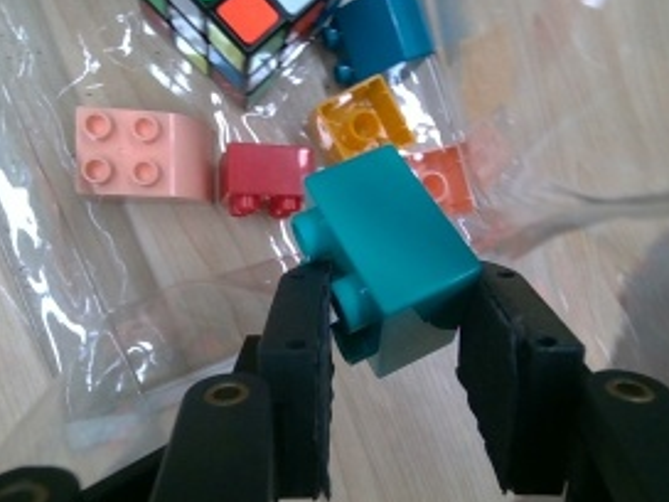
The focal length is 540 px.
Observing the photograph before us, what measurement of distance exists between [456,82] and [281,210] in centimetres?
10.8

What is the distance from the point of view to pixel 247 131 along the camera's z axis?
228 millimetres

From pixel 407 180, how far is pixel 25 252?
17.0 centimetres

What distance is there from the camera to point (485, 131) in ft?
0.837

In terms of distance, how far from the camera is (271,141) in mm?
230

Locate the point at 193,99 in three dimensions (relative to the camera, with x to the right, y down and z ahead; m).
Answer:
(-0.058, -0.062, 0.224)

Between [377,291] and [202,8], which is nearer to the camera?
[377,291]

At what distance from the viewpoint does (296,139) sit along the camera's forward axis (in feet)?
0.764

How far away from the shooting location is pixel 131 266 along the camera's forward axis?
0.709 ft

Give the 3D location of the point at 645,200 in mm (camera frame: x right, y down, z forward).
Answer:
(165, -27, 278)

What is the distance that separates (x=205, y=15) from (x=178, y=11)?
0.77 inches

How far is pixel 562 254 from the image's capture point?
26.4cm

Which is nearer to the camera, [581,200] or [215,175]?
[215,175]

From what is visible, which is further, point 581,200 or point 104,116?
point 581,200

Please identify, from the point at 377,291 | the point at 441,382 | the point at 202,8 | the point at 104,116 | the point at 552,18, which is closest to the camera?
the point at 377,291

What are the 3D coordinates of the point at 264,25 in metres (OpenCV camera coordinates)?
(-0.022, -0.071, 0.173)

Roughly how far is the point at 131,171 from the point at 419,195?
0.133 meters

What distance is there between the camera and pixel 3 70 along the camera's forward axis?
0.207m

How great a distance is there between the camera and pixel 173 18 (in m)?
0.197

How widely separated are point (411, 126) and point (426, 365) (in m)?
0.110

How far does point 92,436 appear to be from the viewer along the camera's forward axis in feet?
0.689

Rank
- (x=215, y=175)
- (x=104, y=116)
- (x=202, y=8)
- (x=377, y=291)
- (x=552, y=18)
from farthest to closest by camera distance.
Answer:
(x=552, y=18)
(x=215, y=175)
(x=104, y=116)
(x=202, y=8)
(x=377, y=291)

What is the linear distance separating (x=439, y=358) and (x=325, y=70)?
0.139 meters
